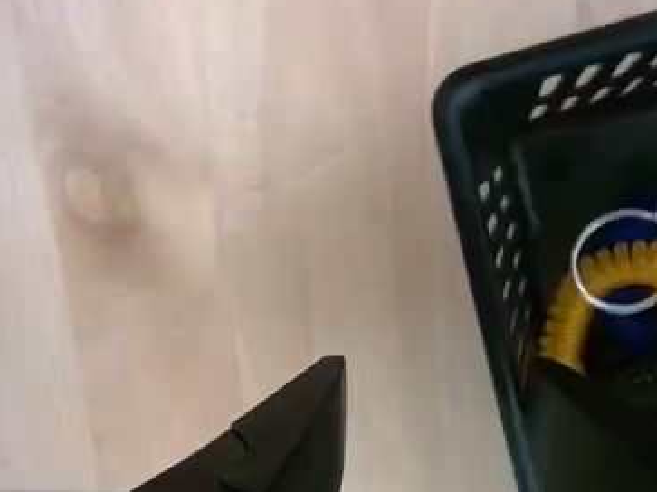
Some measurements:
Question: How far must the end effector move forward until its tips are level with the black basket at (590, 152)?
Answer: The black basket at (590, 152) is 78 millimetres ahead.

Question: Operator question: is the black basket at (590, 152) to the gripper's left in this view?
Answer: no

